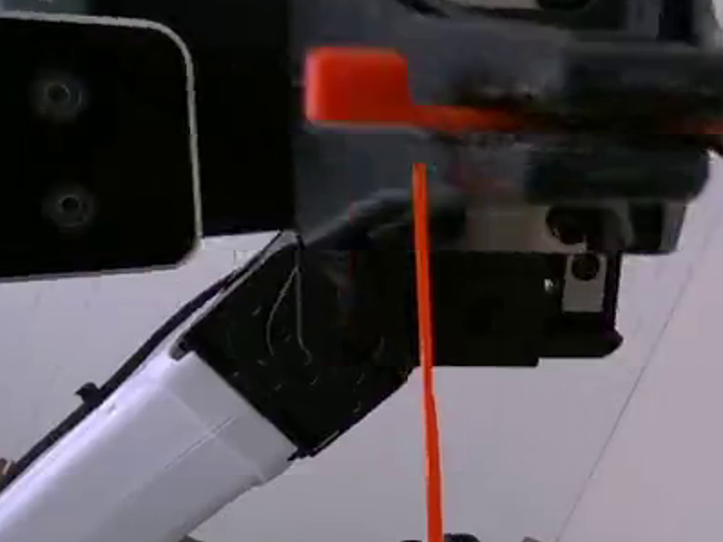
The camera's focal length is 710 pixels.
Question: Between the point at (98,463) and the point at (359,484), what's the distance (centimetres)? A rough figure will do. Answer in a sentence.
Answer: A straight line from the point at (98,463) to the point at (359,484) would be 59cm long.

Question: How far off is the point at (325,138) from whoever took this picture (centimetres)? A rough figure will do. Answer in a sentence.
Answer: The range from the camera to the point at (325,138) is 11cm.

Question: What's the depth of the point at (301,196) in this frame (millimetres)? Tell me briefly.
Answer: The point at (301,196) is at a depth of 122mm.

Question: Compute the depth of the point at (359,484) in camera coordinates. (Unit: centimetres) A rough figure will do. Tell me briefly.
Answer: The depth of the point at (359,484) is 81cm.

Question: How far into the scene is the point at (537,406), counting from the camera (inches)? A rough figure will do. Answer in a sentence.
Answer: The distance from the camera to the point at (537,406) is 32in.

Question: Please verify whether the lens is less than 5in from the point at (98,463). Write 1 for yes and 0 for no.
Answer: 0

